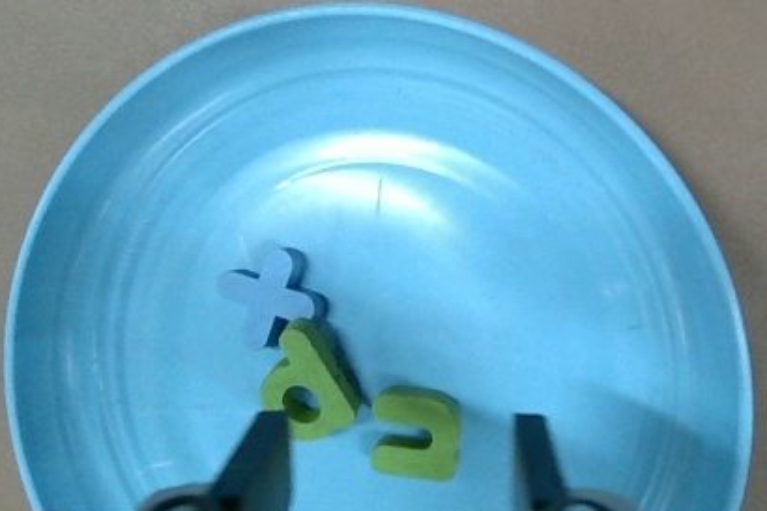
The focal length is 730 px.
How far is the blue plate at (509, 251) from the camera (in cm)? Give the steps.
Actual span ≈ 19.3 cm
Edges: (8, 322), (739, 322)
Span in pixels = 739 - 8 = 731 px
Distance from the camera = focal length * actual span / span in pixels = 730 * 19.3 / 731 = 19.3 cm
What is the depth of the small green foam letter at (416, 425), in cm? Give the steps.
Actual span ≈ 2.4 cm
Edges: (416, 388), (416, 476)
Span in pixels = 476 - 388 = 88 px
Distance from the camera = focal length * actual span / span in pixels = 730 * 2.4 / 88 = 19.9 cm
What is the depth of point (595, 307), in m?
0.195
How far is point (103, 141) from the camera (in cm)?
19.5
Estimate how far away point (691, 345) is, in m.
0.182
